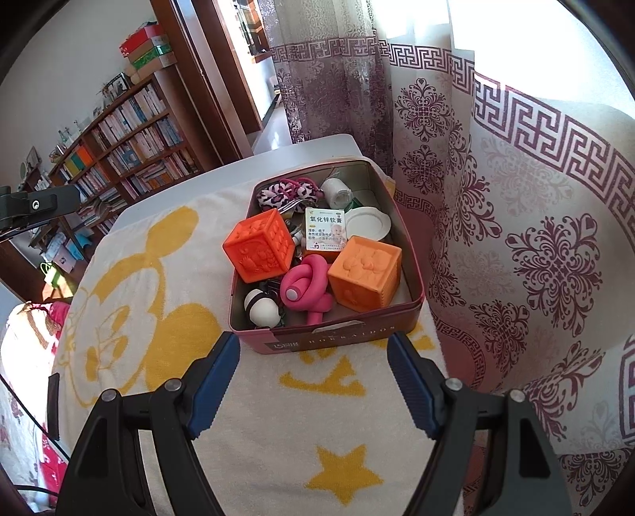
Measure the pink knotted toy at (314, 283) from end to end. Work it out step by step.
True size ≈ 5.3 cm
Endpoints: (293, 310), (328, 267)
Size in the image = √((328 − 293)² + (310 − 267)²) = 55 px
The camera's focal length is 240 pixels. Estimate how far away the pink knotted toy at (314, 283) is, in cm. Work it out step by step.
Depth = focal length × true size ÷ size in the image = 240 × 5.3 ÷ 55 = 23.1 cm
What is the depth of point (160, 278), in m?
0.363
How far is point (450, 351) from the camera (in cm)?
43.2
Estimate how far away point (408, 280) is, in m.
0.242
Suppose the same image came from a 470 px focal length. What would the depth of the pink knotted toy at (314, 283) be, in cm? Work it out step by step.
Depth = focal length × true size ÷ size in the image = 470 × 5.3 ÷ 55 = 45.3 cm
